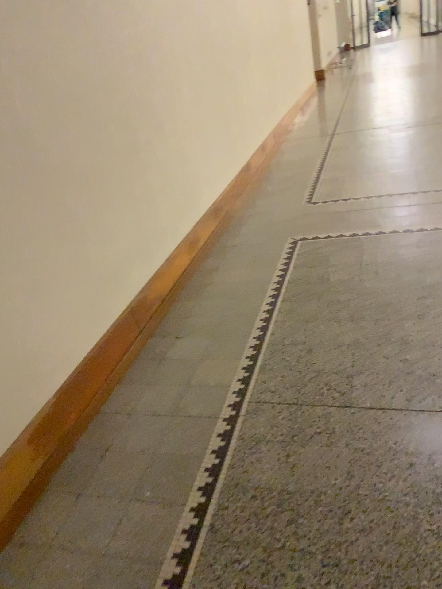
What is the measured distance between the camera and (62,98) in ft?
6.63

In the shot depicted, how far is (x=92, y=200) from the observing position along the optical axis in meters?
2.21

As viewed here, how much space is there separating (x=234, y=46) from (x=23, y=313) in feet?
12.0

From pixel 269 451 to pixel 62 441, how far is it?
2.65 feet

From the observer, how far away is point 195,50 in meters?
3.50

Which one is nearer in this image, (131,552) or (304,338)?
(131,552)

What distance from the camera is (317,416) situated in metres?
1.83

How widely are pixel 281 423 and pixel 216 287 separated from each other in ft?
4.05

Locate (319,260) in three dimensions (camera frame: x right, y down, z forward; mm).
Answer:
(618, -174, 3006)

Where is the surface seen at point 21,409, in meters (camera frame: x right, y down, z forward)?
(-0.71, 0.43, 1.73)

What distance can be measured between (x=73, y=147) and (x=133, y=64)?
2.60 feet

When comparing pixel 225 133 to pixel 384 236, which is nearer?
pixel 384 236

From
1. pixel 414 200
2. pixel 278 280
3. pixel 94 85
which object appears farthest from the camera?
pixel 414 200

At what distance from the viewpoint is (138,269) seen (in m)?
2.60

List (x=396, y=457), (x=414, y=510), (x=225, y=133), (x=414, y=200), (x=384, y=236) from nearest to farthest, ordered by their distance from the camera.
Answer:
1. (x=414, y=510)
2. (x=396, y=457)
3. (x=384, y=236)
4. (x=414, y=200)
5. (x=225, y=133)

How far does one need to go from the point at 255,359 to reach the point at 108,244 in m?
0.88

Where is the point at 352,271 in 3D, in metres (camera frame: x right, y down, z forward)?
(0.76, -0.10, 2.80)

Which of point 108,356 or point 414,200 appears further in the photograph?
point 414,200

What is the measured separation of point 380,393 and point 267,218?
2.17 meters

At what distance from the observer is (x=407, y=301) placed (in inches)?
94.7

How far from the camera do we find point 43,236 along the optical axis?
188cm

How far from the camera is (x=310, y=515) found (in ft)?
4.81

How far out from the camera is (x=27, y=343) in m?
1.78
